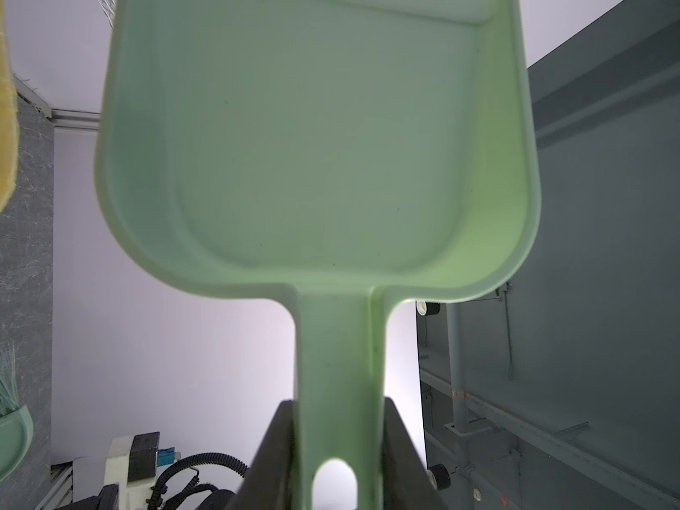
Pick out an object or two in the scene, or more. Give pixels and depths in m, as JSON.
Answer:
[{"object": "mint-green dustpan", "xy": [313, 154], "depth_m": 0.114}]

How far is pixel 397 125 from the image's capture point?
12.1cm

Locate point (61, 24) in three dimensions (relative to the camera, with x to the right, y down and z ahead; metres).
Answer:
(-0.423, -0.328, 0.413)

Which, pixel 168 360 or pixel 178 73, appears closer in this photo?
pixel 178 73

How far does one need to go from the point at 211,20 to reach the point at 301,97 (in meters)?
0.04

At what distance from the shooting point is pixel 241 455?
2.512 ft

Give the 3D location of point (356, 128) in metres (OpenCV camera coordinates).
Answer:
(0.007, -0.049, 0.118)

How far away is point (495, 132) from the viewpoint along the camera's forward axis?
11.7 centimetres

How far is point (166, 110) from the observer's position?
104 millimetres

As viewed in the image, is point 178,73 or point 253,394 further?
point 253,394

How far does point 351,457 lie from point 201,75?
13.3 cm

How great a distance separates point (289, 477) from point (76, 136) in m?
0.86

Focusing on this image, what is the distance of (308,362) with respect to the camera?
0.08 m

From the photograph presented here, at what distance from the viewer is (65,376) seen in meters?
0.61

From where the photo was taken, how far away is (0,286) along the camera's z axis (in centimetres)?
44.1

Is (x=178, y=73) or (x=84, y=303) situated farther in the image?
(x=84, y=303)

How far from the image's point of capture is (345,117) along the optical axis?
11.8cm

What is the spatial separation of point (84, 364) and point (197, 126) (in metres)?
0.79
